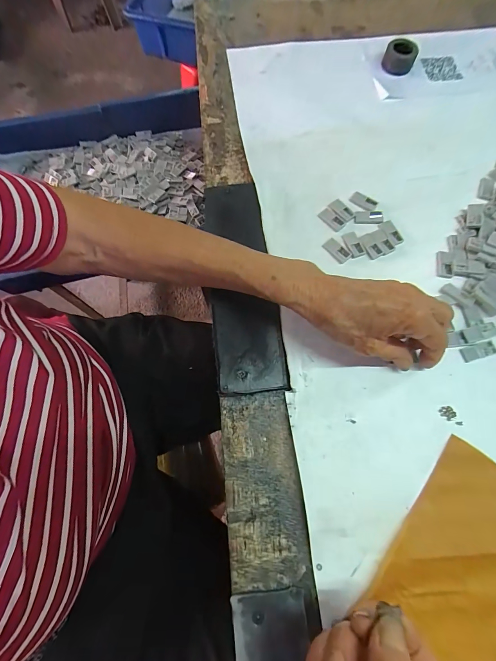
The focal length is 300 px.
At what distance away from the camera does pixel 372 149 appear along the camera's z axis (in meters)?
0.358

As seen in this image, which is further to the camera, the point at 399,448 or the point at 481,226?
the point at 481,226

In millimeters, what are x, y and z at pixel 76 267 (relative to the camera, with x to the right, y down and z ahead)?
(-148, -55, 262)

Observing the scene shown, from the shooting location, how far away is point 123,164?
0.528 metres

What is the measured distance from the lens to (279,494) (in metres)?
0.239

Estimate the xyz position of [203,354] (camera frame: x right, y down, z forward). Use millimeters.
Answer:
(-50, 27, 345)

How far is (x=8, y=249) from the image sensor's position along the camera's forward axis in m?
0.205

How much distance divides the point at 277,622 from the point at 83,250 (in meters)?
0.311

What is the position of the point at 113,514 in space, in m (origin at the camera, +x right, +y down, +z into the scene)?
(-0.125, 0.172, 0.283)

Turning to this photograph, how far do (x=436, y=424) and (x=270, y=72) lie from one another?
1.708 feet

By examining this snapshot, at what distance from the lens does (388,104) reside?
0.367 meters

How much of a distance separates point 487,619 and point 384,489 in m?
0.105

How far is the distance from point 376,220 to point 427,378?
164 mm

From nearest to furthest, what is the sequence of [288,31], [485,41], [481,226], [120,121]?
1. [481,226]
2. [485,41]
3. [288,31]
4. [120,121]

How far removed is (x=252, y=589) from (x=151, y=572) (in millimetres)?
141

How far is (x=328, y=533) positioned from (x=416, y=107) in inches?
18.00

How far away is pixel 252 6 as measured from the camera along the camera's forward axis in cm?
44.7

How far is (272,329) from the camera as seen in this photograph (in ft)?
0.896

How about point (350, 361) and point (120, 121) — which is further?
point (120, 121)

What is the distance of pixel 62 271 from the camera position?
0.865ft

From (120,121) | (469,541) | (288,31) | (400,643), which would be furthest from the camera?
(120,121)

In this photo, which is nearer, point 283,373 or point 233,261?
point 233,261

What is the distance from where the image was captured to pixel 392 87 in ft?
1.247
